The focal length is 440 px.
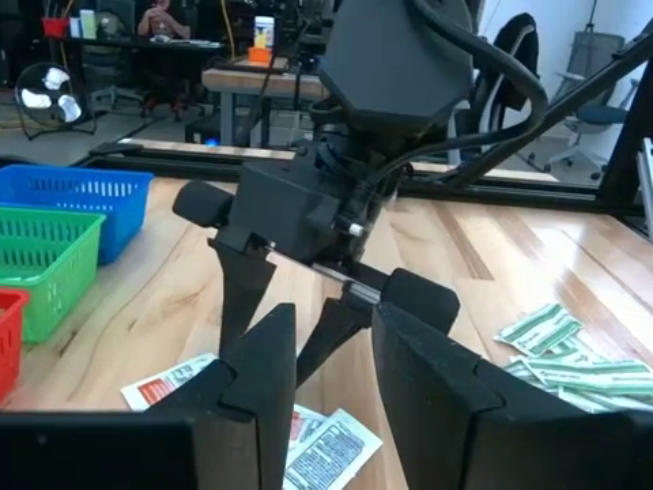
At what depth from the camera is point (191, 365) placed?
0.285 metres

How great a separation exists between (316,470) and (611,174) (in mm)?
576

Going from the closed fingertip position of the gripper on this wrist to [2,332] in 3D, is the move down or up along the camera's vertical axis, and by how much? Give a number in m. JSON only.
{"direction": "down", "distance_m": 0.027}

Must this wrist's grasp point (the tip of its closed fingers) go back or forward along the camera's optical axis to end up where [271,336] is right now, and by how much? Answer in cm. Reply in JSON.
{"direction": "back", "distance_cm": 2.6}

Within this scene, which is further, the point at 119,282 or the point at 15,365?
the point at 119,282

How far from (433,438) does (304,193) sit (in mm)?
141

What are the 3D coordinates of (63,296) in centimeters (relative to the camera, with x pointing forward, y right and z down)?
(29.7, -18.6, 3.6)

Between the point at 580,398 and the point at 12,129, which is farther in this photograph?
the point at 12,129

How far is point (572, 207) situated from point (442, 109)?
528 millimetres

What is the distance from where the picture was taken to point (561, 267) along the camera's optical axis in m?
0.469

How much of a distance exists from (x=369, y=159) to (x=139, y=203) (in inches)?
11.54

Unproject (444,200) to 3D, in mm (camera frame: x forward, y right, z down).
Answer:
(616, 160, -60)

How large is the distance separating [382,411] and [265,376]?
22.0 centimetres

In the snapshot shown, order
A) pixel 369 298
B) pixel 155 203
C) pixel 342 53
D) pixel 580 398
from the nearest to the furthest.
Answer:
pixel 342 53 < pixel 369 298 < pixel 580 398 < pixel 155 203

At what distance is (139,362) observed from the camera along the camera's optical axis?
0.922 ft

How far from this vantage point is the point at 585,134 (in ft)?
11.686

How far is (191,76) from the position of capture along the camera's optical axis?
3.545m

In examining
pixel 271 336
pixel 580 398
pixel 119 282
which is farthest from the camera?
pixel 119 282

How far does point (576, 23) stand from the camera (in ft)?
11.295

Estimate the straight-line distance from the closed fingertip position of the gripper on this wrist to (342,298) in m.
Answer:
0.127

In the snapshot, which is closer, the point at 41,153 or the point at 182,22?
the point at 41,153

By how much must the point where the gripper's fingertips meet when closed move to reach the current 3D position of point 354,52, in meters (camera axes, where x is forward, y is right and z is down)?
(0.070, 0.008, -0.098)

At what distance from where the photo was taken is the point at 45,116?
3.405 metres

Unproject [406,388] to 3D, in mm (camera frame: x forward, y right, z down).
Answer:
(84, 15, 27)

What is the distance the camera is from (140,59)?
11.523ft

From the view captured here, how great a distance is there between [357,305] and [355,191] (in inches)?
2.31

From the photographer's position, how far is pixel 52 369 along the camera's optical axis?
0.267 metres
